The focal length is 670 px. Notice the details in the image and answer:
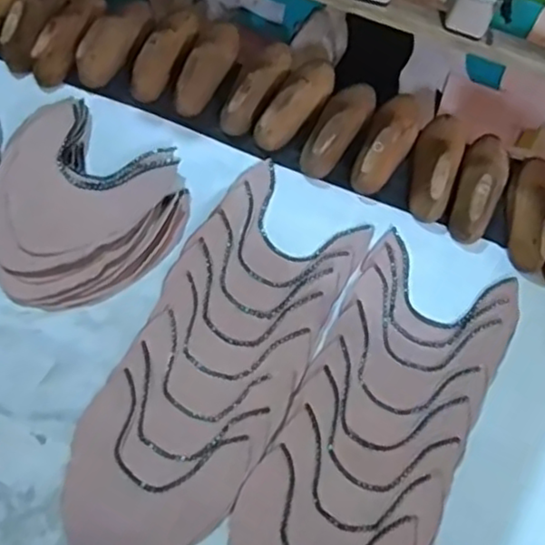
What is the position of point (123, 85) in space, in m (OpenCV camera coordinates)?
(-0.181, -0.229, 0.812)

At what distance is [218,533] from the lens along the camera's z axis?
63.3 centimetres

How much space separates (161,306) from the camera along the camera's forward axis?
708mm

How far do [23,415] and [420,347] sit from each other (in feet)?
1.314

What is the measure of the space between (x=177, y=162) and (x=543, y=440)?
1.583 feet

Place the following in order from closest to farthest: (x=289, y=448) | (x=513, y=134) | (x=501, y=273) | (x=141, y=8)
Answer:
(x=289, y=448) < (x=501, y=273) < (x=141, y=8) < (x=513, y=134)

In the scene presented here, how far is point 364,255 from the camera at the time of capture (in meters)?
0.729

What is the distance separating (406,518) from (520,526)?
116 mm

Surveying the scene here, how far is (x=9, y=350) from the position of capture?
69.5 cm

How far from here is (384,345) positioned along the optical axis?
694 millimetres

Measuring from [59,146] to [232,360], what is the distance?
0.297 m

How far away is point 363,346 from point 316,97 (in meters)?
0.293

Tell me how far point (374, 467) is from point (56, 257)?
0.383 metres

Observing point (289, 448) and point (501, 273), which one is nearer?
point (289, 448)

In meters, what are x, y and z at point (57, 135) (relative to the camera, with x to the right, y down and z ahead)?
(-0.233, -0.151, 0.729)

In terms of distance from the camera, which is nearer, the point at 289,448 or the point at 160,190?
the point at 289,448

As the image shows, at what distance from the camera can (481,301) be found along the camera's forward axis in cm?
71.5

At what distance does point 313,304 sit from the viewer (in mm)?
707

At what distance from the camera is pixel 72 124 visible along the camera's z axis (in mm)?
745

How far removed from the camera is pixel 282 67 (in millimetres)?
783

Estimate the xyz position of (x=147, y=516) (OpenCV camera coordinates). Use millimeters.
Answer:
(-115, 223, 638)

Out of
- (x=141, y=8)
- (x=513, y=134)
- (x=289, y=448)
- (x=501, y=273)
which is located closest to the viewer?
(x=289, y=448)
